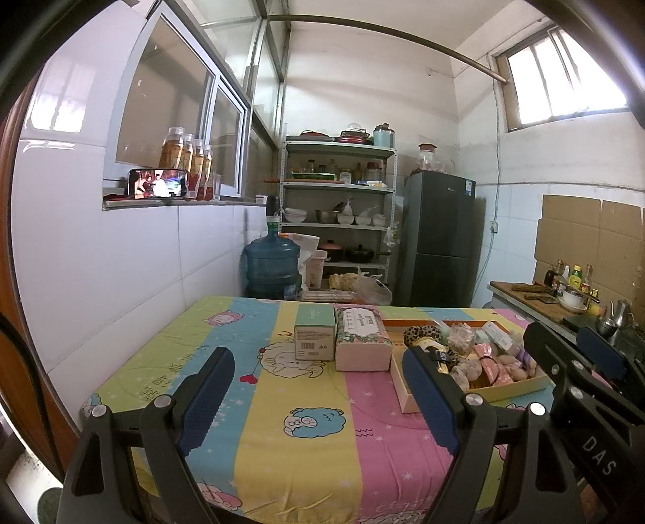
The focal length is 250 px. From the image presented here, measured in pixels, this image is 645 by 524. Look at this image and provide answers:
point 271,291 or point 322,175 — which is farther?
point 322,175

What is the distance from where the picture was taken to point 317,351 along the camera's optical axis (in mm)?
389

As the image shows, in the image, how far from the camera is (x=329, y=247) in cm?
220.1

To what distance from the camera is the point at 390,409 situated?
286 mm

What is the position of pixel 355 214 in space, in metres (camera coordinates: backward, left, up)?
(-2.308, -0.342, 0.647)

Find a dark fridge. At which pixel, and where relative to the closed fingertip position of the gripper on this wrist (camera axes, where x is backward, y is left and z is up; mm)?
(440,238), offset (-1818, -1039, 408)

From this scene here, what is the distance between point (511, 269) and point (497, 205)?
1.970 feet

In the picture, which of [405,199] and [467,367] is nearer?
[467,367]

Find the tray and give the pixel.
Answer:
[407,403]

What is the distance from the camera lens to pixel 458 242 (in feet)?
6.42

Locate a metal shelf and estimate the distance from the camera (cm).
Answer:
(336,225), 210.6 cm

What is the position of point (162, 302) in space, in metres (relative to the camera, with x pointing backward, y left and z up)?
(-0.477, 0.357, -0.048)

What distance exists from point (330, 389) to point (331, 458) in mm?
119

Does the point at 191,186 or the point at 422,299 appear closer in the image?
the point at 191,186

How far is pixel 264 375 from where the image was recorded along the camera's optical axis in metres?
0.35

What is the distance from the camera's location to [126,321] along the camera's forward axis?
1.134 feet

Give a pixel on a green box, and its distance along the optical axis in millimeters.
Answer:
(315, 337), 382 millimeters

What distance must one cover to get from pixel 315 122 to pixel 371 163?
72.3 centimetres

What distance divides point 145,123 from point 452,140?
2908 mm

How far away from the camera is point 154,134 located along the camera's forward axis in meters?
0.46

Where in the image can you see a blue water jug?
(272, 266)

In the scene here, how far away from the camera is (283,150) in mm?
1891

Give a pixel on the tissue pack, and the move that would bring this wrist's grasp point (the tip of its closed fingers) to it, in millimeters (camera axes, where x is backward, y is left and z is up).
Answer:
[363, 343], offset (-221, -64, -56)
